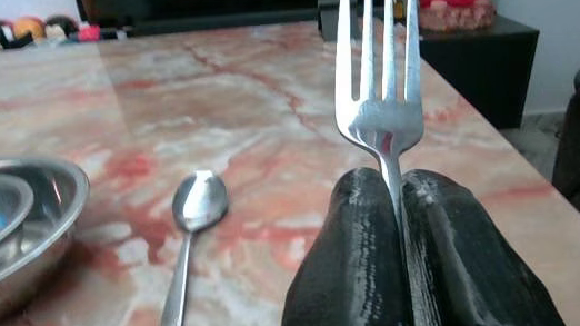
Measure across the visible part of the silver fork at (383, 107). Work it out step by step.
Actual size ≈ 2.3 cm
Opposite edges: (336, 107), (421, 107)
Size in the image = 421 - 336 = 85 px
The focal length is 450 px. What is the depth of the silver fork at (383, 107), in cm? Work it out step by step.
Depth = focal length × actual size / size in the image = 450 × 2.3 / 85 = 12.2 cm
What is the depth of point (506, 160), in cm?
37.7
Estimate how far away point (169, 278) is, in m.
0.265
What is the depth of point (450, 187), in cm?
8.5
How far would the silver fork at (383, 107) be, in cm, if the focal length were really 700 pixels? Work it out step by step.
Depth = focal length × actual size / size in the image = 700 × 2.3 / 85 = 18.9 cm
